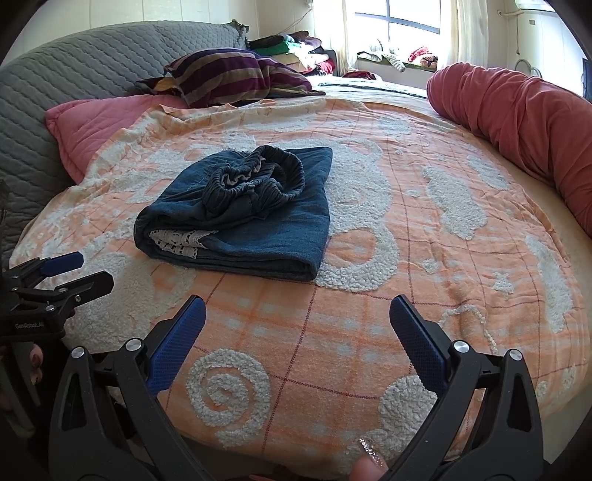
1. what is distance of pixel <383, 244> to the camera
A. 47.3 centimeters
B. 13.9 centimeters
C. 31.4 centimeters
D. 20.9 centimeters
D.
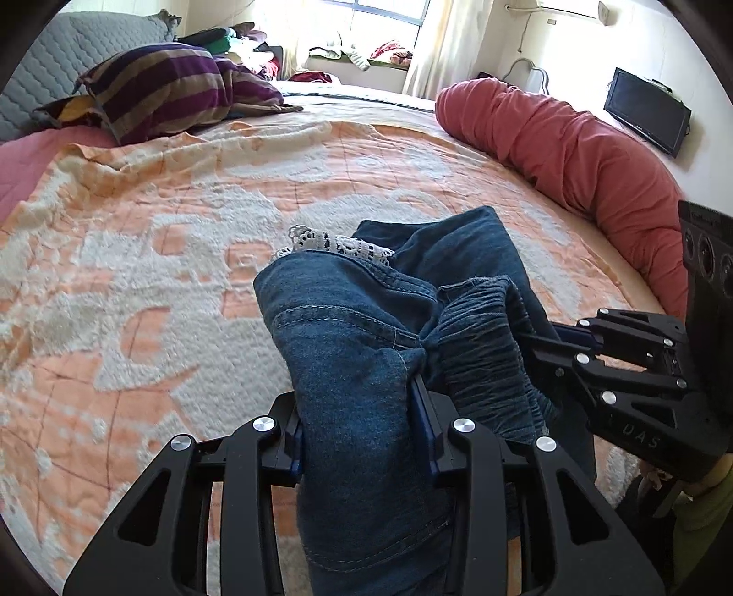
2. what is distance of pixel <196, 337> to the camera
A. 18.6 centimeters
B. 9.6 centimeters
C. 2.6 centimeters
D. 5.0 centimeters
A.
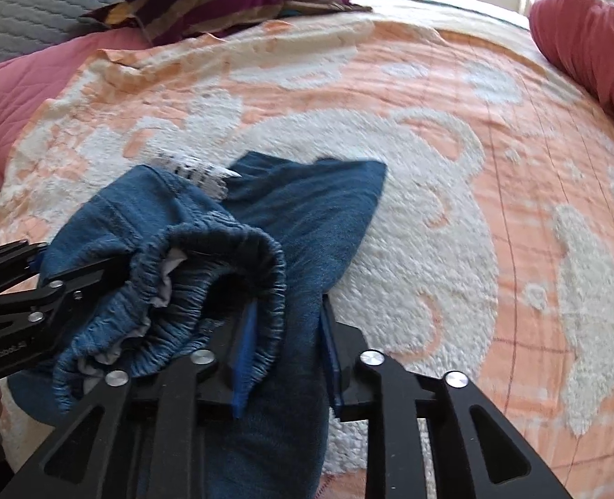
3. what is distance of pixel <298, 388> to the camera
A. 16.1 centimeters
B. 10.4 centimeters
B.
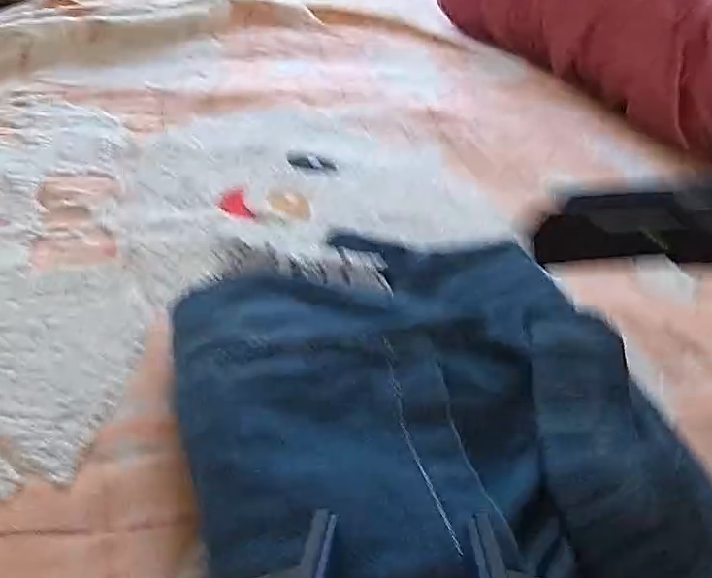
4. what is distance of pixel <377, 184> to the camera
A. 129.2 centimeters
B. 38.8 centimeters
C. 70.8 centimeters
B.
